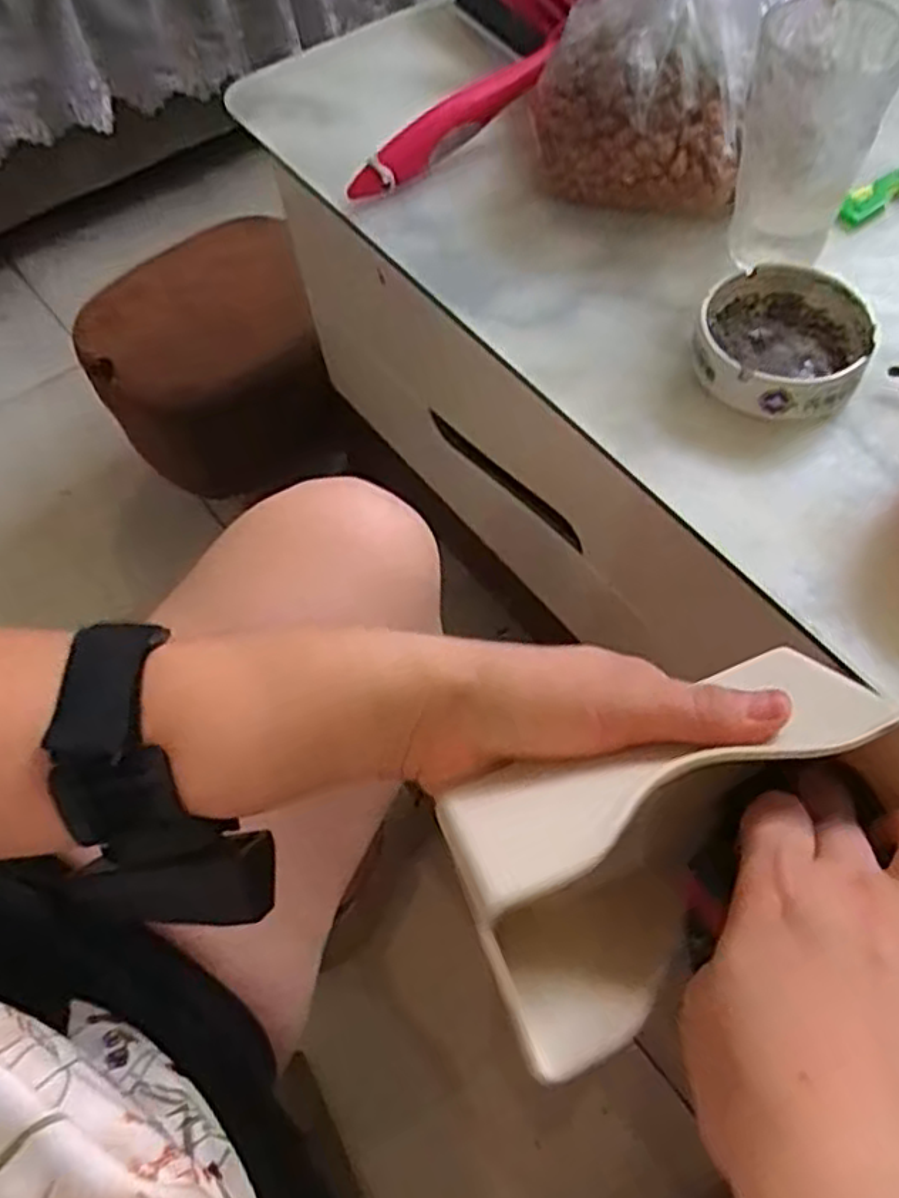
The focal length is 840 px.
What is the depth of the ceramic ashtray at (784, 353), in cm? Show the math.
Edge pixels: (691, 343), (876, 343)
Real span ~ 10.8 cm
Span in pixels = 876 - 691 = 185 px
Distance = focal length * real span / span in pixels = 840 * 10.8 / 185 = 49.0 cm
